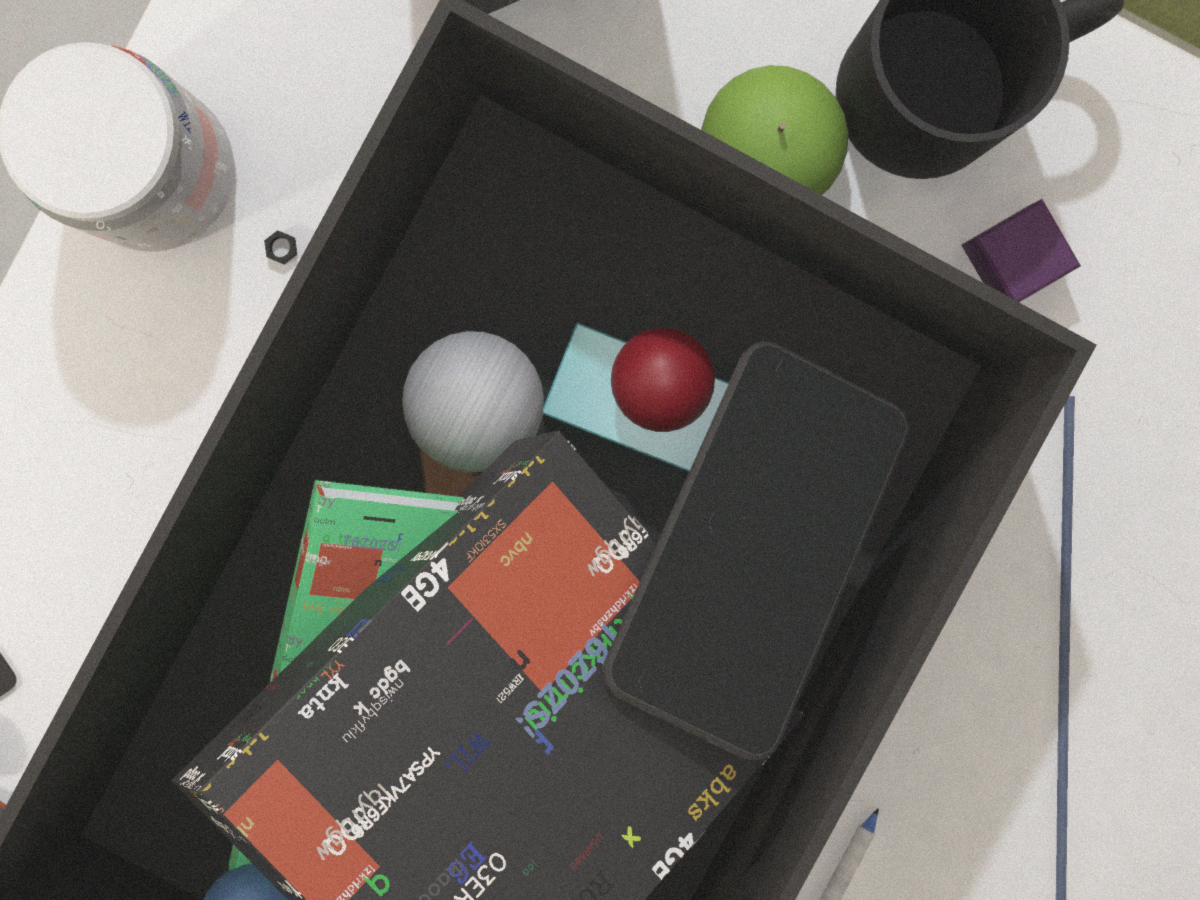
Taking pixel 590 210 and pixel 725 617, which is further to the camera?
pixel 590 210

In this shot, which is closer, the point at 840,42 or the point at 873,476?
the point at 873,476

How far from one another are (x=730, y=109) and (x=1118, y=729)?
32.1 centimetres

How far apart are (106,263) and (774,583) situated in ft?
1.115

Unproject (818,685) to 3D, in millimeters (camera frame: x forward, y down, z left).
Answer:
(807, 100, -93)

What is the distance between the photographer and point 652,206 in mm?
830

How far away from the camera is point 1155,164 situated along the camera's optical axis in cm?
83.3

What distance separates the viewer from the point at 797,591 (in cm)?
69.5

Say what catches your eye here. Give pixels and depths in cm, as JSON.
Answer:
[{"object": "box", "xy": [473, 718], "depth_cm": 66.2}, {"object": "mug", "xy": [955, 76], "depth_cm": 82.9}]

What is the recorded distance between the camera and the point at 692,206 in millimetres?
821

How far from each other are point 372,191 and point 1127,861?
1.454ft

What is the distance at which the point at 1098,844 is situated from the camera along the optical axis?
83.7cm

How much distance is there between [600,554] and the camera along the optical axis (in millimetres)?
686

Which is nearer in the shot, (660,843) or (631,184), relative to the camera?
(660,843)

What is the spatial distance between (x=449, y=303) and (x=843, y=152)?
0.182 metres

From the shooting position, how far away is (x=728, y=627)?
68.7cm

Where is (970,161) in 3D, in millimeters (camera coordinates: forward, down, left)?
(801, -122, -157)

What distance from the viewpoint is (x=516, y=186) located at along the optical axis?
2.723 feet
